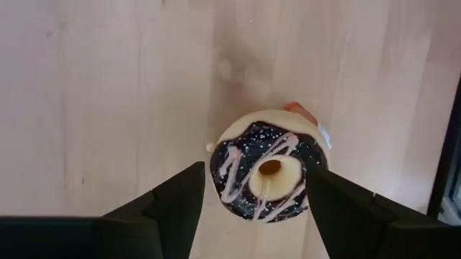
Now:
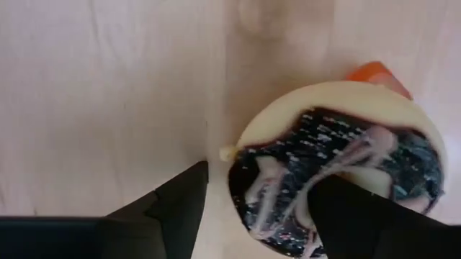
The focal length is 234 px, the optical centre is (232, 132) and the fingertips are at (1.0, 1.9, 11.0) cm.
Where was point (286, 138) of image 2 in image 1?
[244, 136]
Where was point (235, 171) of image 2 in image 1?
[215, 156]
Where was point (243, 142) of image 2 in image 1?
[221, 139]
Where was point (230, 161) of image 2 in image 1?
[212, 150]
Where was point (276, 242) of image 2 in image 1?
[237, 205]
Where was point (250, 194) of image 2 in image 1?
[222, 169]
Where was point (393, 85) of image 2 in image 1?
[304, 113]
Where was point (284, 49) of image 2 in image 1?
[244, 89]
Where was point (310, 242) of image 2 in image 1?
[257, 206]
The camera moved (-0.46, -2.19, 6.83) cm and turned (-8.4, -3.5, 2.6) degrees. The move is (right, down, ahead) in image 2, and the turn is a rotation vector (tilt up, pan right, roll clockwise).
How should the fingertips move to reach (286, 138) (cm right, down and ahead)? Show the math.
In image 1: (244, 136)
Lens distortion: small
Corrected for the turn = (244, 136) rotated by (8.4, 3.5, -2.6) degrees = (258, 101)
Disparity in y = 101 − 138 = -37 px
Pixels from centre = 101 − 132 = -31 px
Depth = (focal length × move down − pixels from centre × move ahead) ÷ disparity = (234 × (-2.19) − (-31) × 6.83) ÷ (-37) = (-512.46 − (-211.73)) ÷ (-37) = -300.73 ÷ (-37) = 8.1 cm
Right of the camera = (x − centre x) × depth ÷ focal length = (286 − 232) × 8.1 ÷ 234 = 1.9 cm
Down from the camera = (y − centre y) × depth ÷ focal length = (138 − 132) × 8.1 ÷ 234 = 0.2 cm
Offset = (right, down, depth) − fingertips = (1.9, 0.2, 8.1) − (1.0, 1.9, 11.0) = (0.9, -1.7, -2.9) cm
Between the fingers? no
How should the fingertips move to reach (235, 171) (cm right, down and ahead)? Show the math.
In image 1: (215, 156)
Lens distortion: small
Corrected for the turn = (215, 156) rotated by (8.4, 3.5, -2.6) degrees = (230, 122)
Disparity in y = 122 − 171 = -49 px
Pixels from centre = 122 − 132 = -10 px
Depth = (focal length × move down − pixels from centre × move ahead) ÷ disparity = (234 × (-2.19) − (-10) × 6.83) ÷ (-49) = (-512.46 − (-68.3)) ÷ (-49) = -444.16 ÷ (-49) = 9.1 cm
Right of the camera = (x − centre x) × depth ÷ focal length = (235 − 232) × 9.1 ÷ 234 = 0.1 cm
Down from the camera = (y − centre y) × depth ÷ focal length = (171 − 132) × 9.1 ÷ 234 = 1.5 cm
Offset = (right, down, depth) − fingertips = (0.1, 1.5, 9.1) − (1.0, 1.9, 11.0) = (-0.9, -0.4, -1.9) cm
Between the fingers? maybe
